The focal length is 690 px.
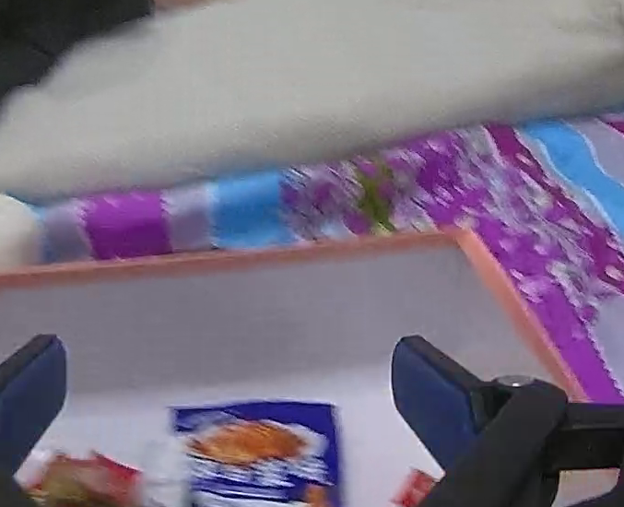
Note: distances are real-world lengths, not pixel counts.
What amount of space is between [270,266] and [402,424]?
0.141m

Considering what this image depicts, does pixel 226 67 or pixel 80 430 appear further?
pixel 226 67

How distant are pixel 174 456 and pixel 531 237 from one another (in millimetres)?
374

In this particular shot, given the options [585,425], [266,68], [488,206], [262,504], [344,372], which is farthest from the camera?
[266,68]

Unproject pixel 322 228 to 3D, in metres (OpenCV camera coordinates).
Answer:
(0.009, -0.023, 0.624)

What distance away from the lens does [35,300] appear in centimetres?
41.0

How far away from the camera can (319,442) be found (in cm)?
42.1

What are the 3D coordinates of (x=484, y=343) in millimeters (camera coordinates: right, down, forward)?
(110, 58, 426)

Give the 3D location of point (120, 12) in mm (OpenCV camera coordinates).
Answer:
(-259, -329, 871)

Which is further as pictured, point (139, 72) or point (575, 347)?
point (139, 72)

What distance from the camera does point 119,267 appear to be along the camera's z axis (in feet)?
1.347

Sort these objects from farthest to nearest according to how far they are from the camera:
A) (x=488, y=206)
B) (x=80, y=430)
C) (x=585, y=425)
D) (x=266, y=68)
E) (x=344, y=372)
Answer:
1. (x=266, y=68)
2. (x=488, y=206)
3. (x=344, y=372)
4. (x=80, y=430)
5. (x=585, y=425)

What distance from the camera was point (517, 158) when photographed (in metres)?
0.723

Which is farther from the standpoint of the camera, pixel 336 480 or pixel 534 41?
pixel 534 41

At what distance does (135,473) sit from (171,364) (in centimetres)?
9.7

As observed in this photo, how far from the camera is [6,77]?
2.434 feet

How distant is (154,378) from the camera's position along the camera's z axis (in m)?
0.465

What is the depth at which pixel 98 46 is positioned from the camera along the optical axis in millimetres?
871

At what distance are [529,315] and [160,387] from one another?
25.5 cm

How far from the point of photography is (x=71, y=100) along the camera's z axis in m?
0.736

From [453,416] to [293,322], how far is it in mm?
357

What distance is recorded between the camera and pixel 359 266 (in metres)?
0.445
